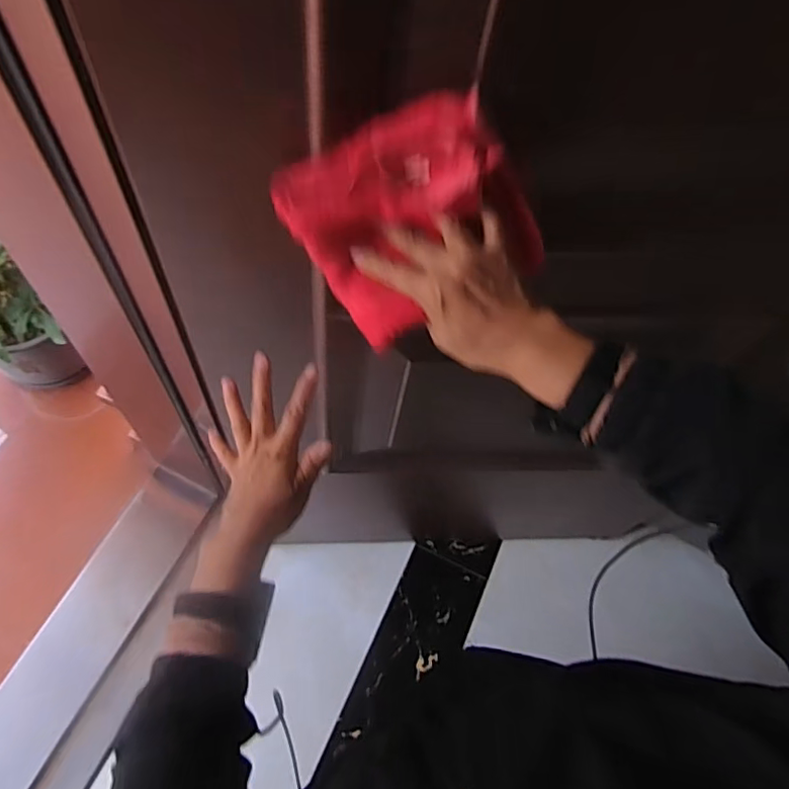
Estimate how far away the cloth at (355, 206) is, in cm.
43.3
